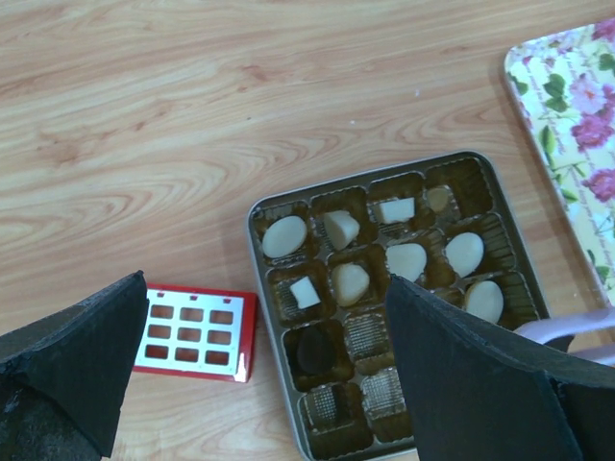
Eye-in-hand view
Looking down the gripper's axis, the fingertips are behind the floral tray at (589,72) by 26 cm.
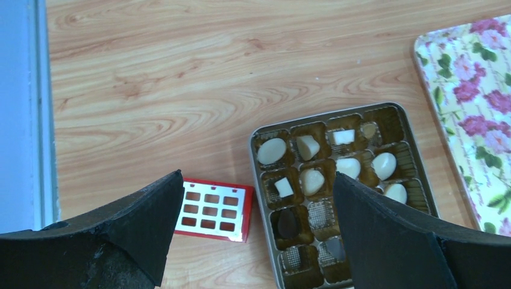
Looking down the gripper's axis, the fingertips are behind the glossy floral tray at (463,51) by 25 cm.
